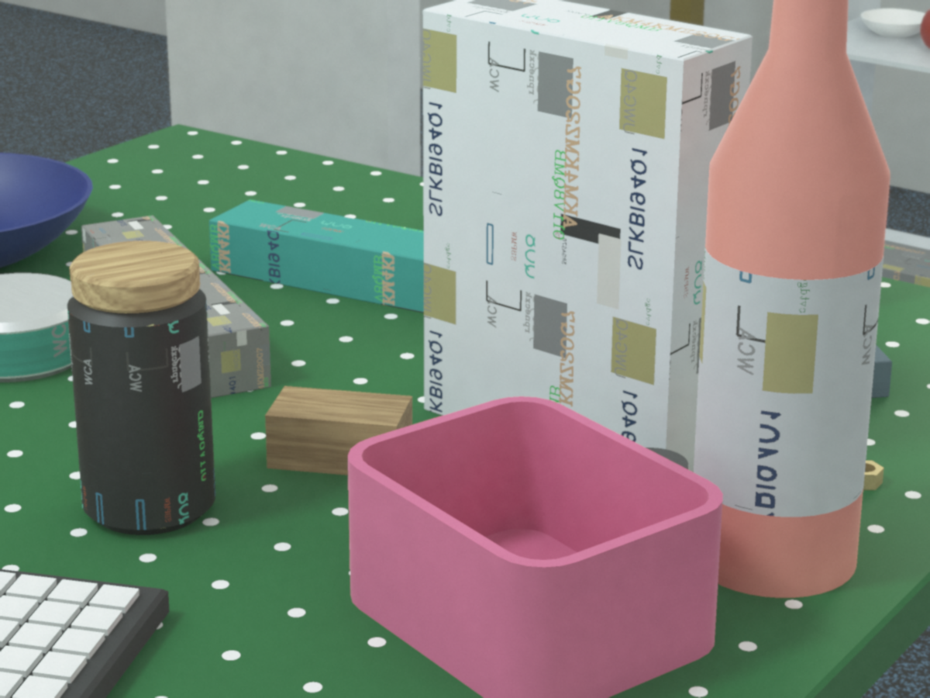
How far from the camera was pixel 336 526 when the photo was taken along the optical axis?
0.971m

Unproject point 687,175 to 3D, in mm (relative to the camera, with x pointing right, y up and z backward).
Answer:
(103, 80, -951)

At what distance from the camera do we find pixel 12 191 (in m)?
1.369

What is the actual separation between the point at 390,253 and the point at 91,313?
1.069 feet

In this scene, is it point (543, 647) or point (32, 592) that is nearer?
point (543, 647)

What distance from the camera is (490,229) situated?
1.027 metres

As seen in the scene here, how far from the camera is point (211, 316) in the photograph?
1118 millimetres

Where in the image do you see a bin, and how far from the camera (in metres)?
(539, 511), 0.957 metres

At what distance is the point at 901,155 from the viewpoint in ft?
12.778

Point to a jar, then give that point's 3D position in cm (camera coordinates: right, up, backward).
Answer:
[141,386], at (-14.6, -1.7, -92.7)

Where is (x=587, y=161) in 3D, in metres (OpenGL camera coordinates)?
(0.058, 0.089, -0.976)

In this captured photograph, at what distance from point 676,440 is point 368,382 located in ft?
0.661

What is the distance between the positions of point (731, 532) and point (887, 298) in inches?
15.25

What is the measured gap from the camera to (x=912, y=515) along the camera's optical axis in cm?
98.4

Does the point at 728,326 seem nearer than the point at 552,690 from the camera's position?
No

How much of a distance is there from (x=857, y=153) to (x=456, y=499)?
240 millimetres

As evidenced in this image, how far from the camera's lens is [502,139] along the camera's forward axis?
100.5 cm

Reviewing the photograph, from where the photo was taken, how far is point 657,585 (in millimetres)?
831

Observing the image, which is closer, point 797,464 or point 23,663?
point 23,663
